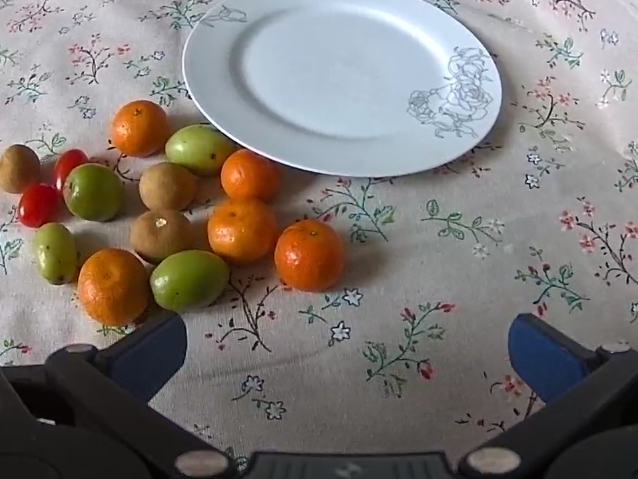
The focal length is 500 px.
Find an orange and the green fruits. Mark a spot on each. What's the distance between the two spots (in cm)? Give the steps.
Orange: at (309, 254), depth: about 21.5 cm
Green fruits: at (189, 280), depth: about 20.4 cm
Gap across the image: about 5.2 cm
Depth gap = 21.5 - 20.4 = 1.1 cm
Distance = sqrt(gap across the image^2 + depth gap^2) = sqrt(5.2^2 + 1.1^2) = 5.3 cm
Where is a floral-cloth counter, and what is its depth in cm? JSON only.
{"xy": [587, 220], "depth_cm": 26.9}
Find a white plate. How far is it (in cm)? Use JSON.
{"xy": [281, 73], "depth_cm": 30.5}
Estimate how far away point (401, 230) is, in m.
0.26
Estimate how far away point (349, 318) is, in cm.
22.4
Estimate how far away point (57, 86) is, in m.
0.29
